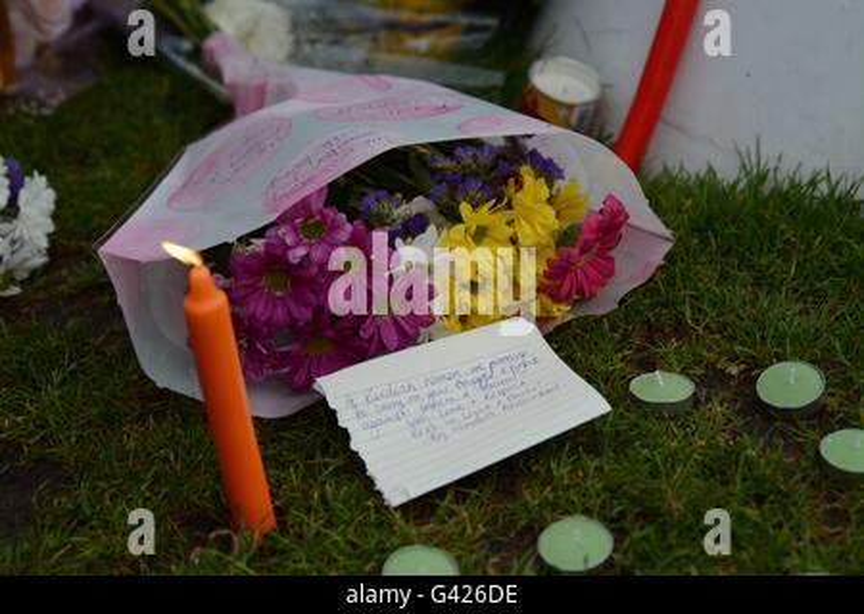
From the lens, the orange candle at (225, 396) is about 77.5 centimetres away.
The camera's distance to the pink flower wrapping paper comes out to 93.0 centimetres.
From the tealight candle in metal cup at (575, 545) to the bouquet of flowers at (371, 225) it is 23.8 centimetres.
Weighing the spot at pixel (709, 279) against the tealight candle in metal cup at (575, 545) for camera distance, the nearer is the tealight candle in metal cup at (575, 545).
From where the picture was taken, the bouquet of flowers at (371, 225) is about 94.6 centimetres away.
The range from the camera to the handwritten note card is 90.2 centimetres.
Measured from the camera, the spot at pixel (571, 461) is 88.4 centimetres away.
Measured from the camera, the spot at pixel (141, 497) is 87.6 centimetres away.
